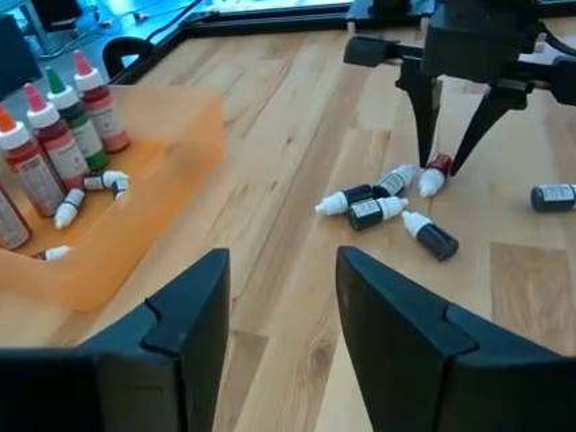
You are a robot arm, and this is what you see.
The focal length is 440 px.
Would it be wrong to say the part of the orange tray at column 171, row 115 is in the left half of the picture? no
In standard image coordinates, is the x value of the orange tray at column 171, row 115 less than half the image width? yes
